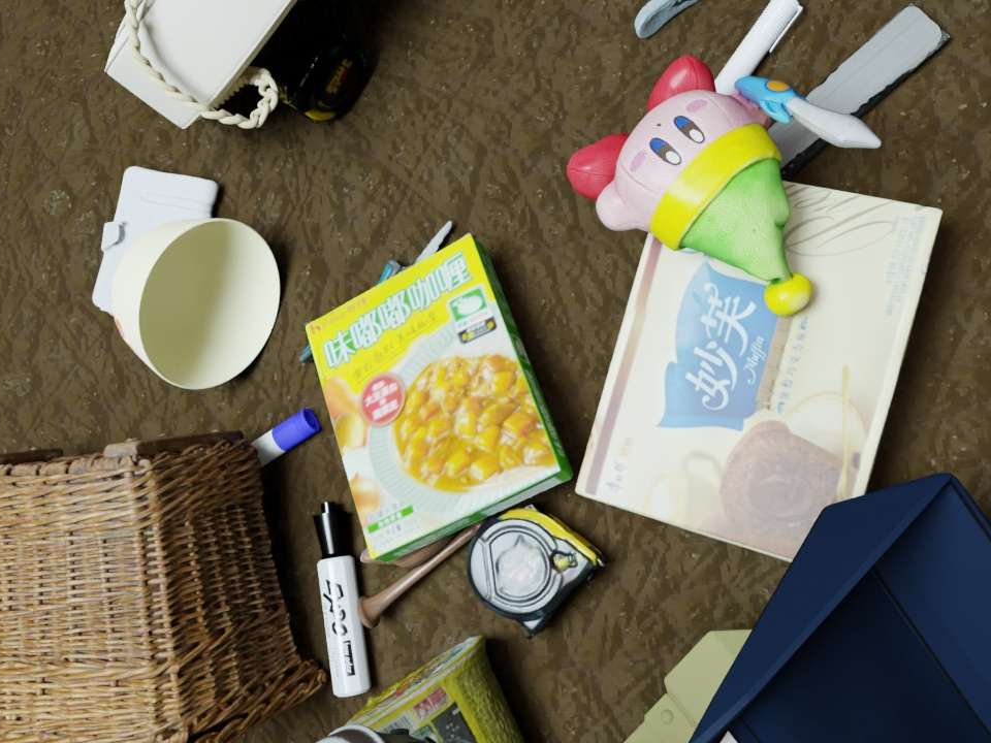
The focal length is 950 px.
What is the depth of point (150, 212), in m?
0.696
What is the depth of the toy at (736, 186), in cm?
50.8
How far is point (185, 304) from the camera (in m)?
0.619
